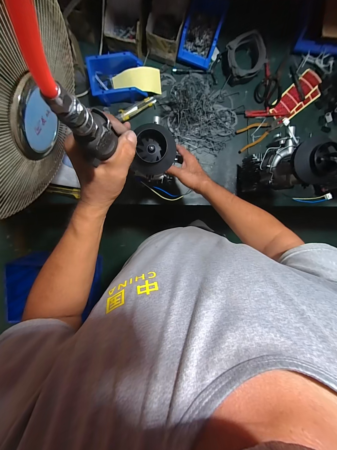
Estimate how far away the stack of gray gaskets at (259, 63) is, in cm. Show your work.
Edges: (247, 31), (247, 78)
True size across the view ≈ 16.7 cm
Size in pixels = 78 - 31 = 47 px
Focal length ≈ 180 px
Distance = focal length × true size / size in pixels = 180 × 16.7 / 47 = 64.0 cm
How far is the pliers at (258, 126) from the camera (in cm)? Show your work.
Edges: (239, 153), (287, 118)
True size across the view ≈ 23.4 cm
Size in pixels = √((287 - 239)² + (153 - 118)²) = 59 px
Distance = focal length × true size / size in pixels = 180 × 23.4 / 59 = 71.4 cm
